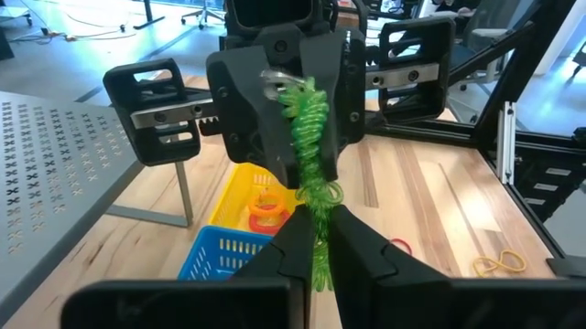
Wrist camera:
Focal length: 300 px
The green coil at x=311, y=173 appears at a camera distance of 100 mm.
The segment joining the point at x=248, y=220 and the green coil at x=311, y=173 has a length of 311 mm.
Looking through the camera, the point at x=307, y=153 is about 99 mm away.
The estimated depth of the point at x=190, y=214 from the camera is 377 mm.
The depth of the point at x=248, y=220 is 395 mm.
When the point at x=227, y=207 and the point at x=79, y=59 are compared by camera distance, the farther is the point at x=79, y=59.
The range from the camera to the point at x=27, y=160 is 225 mm.
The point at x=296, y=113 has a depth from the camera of 107 mm.
